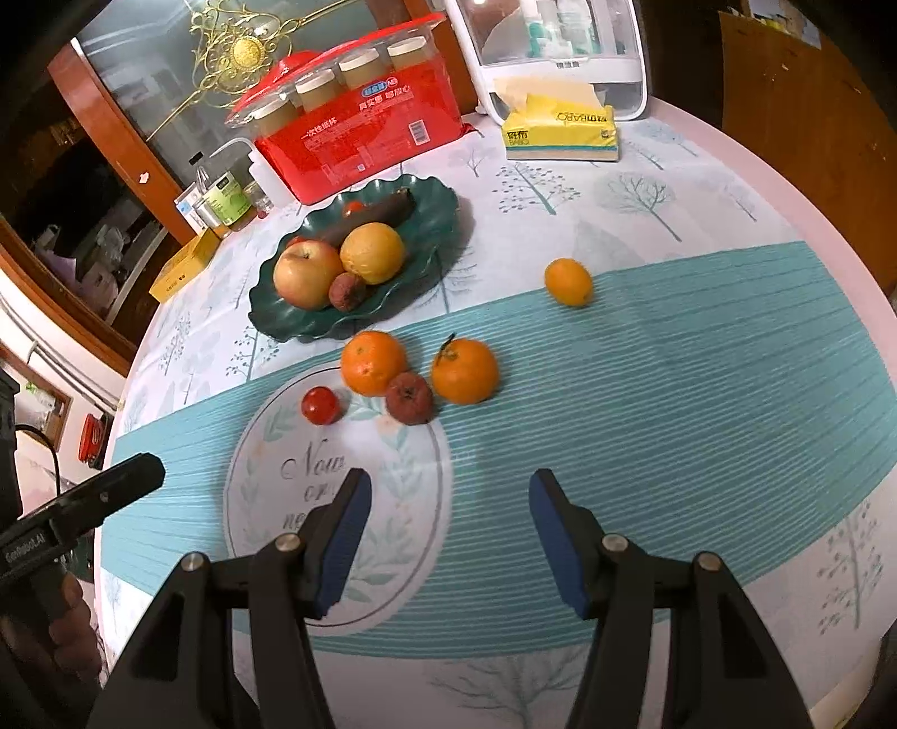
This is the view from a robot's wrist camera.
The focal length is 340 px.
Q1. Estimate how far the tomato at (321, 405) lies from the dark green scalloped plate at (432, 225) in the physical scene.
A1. ~197 millimetres

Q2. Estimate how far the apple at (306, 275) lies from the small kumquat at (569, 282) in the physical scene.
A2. ~204 millimetres

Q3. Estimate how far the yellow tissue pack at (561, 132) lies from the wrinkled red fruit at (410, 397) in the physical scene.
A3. ~335 millimetres

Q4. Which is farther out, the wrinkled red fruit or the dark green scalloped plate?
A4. the dark green scalloped plate

